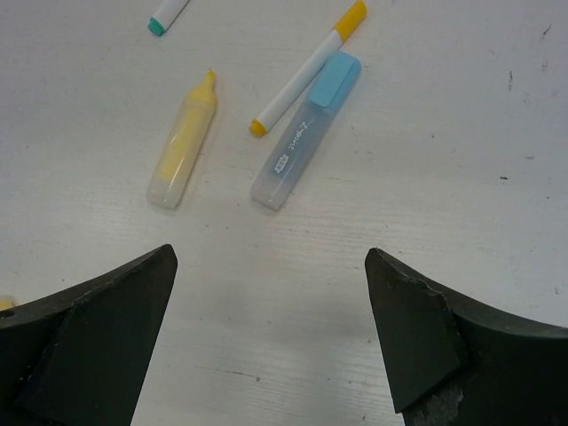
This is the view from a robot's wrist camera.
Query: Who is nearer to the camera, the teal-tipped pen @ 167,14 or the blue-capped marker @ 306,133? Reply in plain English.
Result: The blue-capped marker is in front.
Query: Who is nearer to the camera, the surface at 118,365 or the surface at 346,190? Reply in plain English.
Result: The surface at 118,365 is in front.
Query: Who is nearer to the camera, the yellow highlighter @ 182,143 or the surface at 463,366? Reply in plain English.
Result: The surface at 463,366 is in front.
